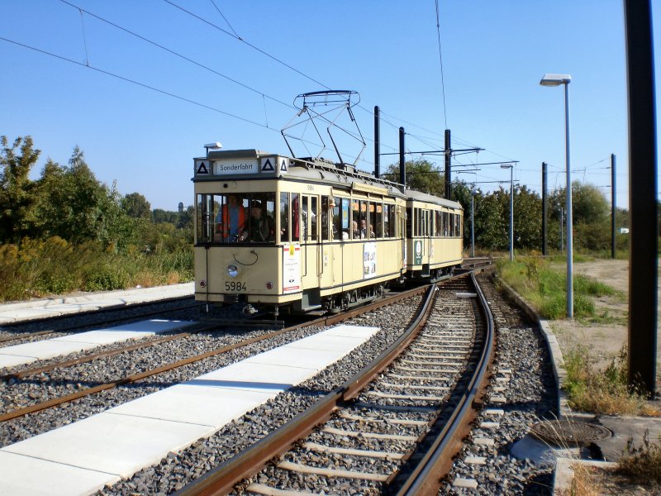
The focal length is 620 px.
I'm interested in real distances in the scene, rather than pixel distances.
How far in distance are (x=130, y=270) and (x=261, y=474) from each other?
18.5 metres

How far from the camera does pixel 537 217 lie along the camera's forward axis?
197 feet

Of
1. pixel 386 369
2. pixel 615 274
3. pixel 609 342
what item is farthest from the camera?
pixel 615 274

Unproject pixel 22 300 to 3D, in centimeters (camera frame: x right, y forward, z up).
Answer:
(-860, 1719, -147)

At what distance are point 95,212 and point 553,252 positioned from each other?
45.6m

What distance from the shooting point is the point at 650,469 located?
15.1 ft

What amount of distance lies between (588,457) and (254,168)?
8592 millimetres

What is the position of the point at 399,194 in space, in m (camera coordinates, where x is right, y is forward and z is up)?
(2.16, 19.30, 1.67)

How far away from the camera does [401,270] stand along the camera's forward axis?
19.8m

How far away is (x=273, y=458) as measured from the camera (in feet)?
17.6

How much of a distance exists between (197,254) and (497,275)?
1867 cm

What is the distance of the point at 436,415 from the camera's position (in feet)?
22.4

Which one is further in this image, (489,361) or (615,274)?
(615,274)

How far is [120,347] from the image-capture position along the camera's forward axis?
10.5 m

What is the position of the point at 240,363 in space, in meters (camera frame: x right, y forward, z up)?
(-1.33, 9.12, -1.71)

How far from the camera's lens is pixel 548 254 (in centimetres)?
5381

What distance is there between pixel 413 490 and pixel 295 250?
8194mm

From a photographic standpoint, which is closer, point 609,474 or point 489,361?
point 609,474

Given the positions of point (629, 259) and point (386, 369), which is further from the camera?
point (386, 369)

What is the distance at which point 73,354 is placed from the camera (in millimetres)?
9930

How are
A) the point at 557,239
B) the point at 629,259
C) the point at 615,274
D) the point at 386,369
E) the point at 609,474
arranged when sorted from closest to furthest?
1. the point at 609,474
2. the point at 629,259
3. the point at 386,369
4. the point at 615,274
5. the point at 557,239

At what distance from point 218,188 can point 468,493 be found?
357 inches

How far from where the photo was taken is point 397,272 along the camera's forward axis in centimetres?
1933
